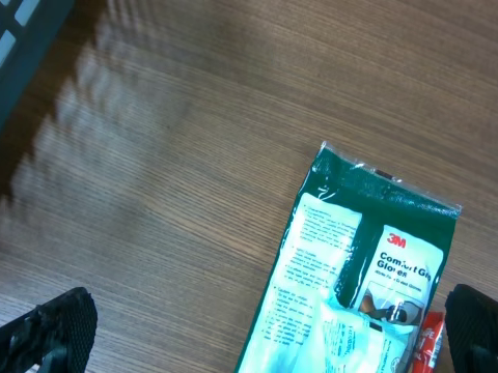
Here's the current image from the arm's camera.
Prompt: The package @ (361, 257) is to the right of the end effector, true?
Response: yes

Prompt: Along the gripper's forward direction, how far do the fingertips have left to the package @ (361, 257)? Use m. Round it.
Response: 0.14

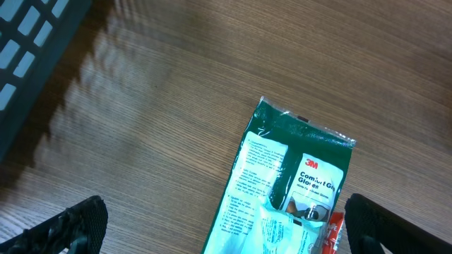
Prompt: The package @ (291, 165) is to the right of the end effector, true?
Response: yes

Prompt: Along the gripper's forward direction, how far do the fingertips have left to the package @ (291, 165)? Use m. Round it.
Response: 0.15

